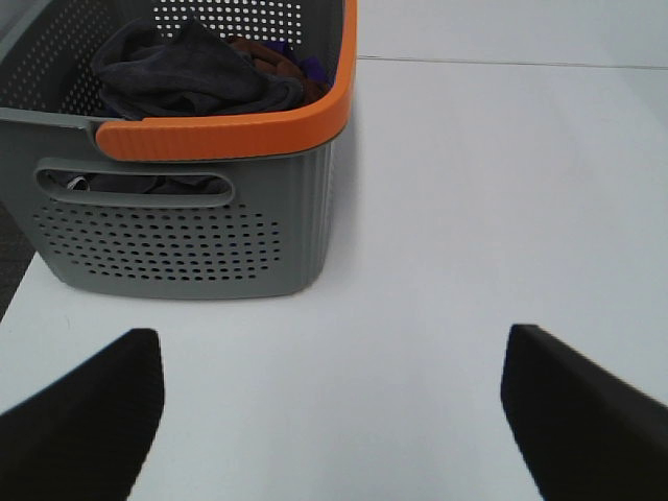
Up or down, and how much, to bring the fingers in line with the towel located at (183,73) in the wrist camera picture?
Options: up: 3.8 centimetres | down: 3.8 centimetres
up: 3.8 centimetres

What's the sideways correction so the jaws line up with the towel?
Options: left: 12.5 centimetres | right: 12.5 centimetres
left: 12.5 centimetres

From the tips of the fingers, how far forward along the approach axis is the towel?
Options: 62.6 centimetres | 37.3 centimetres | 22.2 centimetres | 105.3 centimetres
37.3 centimetres

